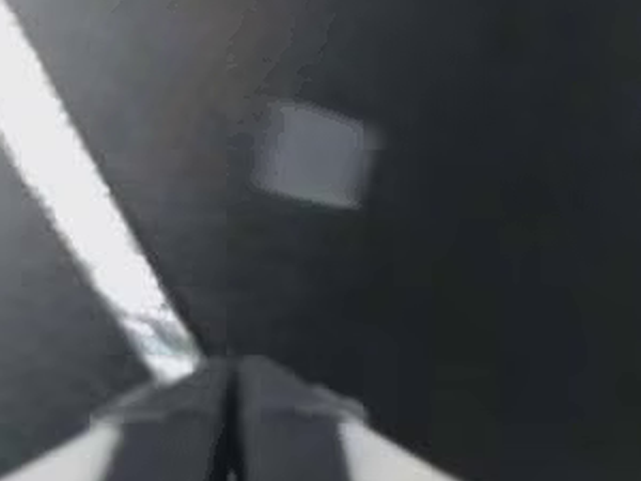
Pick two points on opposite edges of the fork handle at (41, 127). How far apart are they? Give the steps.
Physical span ≈ 1.6 cm
Endpoints: (2, 150), (67, 113)
Apparent span = √((67 − 2)² + (150 − 113)²) = 75 px
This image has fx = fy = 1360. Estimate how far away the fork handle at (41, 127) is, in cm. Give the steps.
Depth = focal length × physical span ÷ apparent span = 1360 × 1.6 ÷ 75 = 29.0 cm
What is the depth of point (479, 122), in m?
0.285
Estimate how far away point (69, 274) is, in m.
0.289
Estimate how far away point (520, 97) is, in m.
0.285
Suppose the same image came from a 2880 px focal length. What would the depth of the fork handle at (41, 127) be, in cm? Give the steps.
Depth = focal length × physical span ÷ apparent span = 2880 × 1.6 ÷ 75 = 61.4 cm
